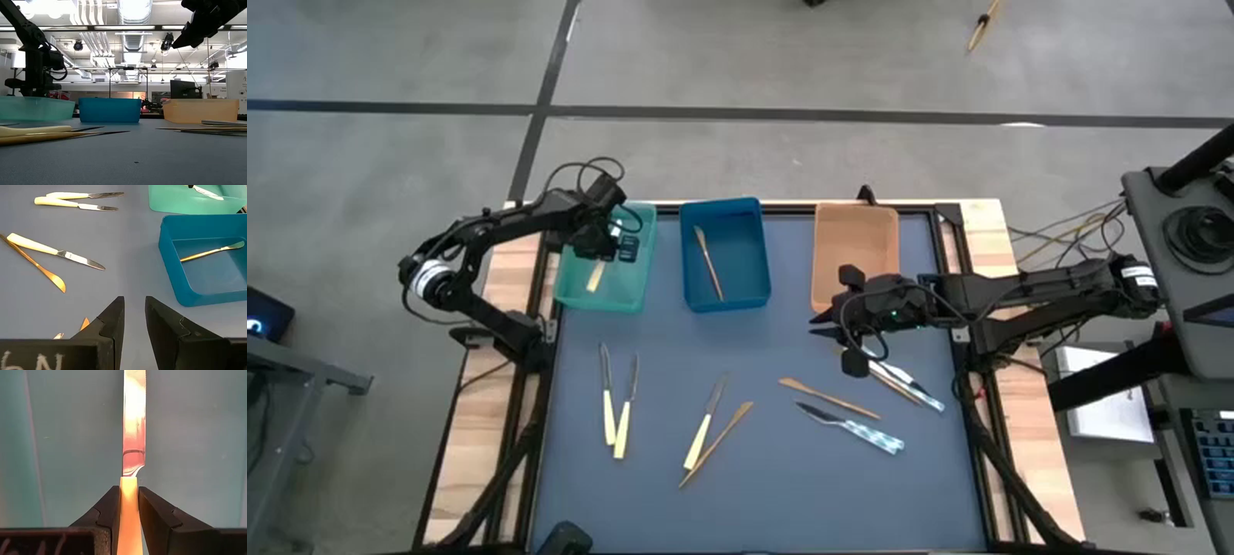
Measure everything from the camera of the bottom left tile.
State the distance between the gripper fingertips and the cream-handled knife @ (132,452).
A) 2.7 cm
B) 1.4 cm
A) 2.7 cm
